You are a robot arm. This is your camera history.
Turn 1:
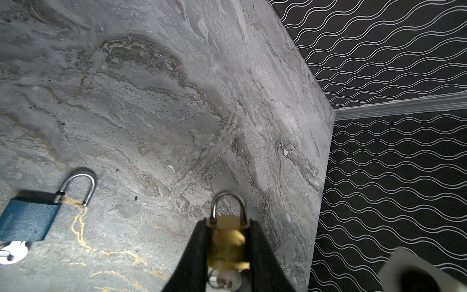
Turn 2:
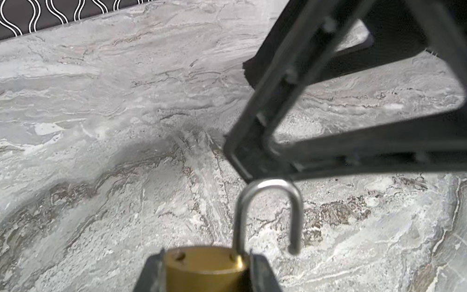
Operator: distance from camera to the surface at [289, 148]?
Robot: 0.092 meters
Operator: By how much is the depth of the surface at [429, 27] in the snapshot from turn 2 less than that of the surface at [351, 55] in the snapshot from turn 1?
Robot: 0.459 meters
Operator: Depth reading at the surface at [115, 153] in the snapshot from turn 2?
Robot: 0.373 meters
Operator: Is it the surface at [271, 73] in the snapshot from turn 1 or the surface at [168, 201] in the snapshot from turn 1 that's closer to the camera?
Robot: The surface at [168, 201] in the snapshot from turn 1
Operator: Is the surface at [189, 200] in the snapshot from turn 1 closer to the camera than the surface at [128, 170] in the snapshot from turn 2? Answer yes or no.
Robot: Yes
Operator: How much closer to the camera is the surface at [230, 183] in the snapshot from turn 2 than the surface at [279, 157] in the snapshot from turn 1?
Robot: 0.083 meters
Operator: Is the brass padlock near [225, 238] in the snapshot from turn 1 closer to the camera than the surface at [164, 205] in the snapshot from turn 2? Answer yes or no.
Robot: Yes
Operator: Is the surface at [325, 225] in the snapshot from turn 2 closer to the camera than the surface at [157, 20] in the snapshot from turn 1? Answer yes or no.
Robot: No
